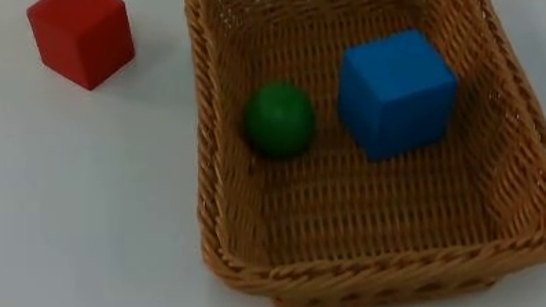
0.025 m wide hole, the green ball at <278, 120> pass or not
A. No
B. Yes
A
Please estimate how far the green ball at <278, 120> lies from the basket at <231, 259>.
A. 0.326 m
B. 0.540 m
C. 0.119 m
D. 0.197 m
C
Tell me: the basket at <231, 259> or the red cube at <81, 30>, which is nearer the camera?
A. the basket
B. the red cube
A
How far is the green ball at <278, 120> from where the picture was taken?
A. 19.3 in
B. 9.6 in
A
